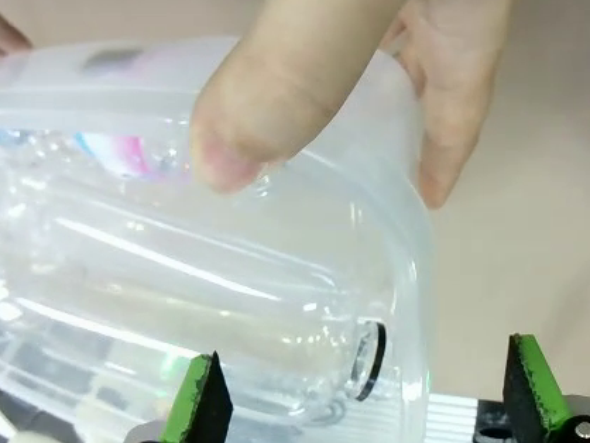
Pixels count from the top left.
Hey, which is nearer the camera, the spot at pixel (452, 435) or the spot at pixel (441, 216)? Reply in plain English. Comparing how far the spot at pixel (452, 435) and the spot at pixel (441, 216) are from the camera, the nearer is the spot at pixel (441, 216).
Please determine how far apart the spot at pixel (459, 301) and the spot at pixel (586, 209) are. A rough figure will do. Reply in plain English. The Euclidean distance from the spot at pixel (459, 301) to the spot at pixel (586, 209) measures 16 cm.
From where the camera is, is the spot at pixel (140, 6) the more distant one compared to the spot at pixel (459, 301)? No
is the spot at pixel (494, 107) behind the spot at pixel (524, 234) depth-wise No
camera to the spot at pixel (586, 209) distance pls
A rough figure will do. Reply in plain English. The camera's distance to the spot at pixel (586, 209) comes out to 37 cm.
how far is it the spot at pixel (441, 216) to the spot at pixel (494, 107)
A rough figure will do. Reply in plain English. Measured point to point, the spot at pixel (441, 216) and the spot at pixel (494, 107) are 11 cm apart.
